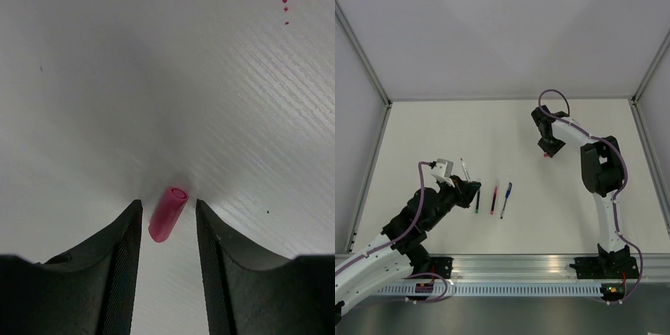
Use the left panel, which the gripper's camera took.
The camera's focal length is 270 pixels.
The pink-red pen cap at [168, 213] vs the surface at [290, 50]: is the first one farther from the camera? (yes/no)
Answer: yes
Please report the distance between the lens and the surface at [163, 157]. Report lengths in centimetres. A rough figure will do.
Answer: about 14 centimetres
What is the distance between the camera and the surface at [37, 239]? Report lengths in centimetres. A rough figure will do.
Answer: about 17 centimetres
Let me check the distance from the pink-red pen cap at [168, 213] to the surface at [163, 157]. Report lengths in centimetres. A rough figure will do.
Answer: about 3 centimetres
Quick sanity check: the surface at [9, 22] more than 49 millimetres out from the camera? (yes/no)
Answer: yes
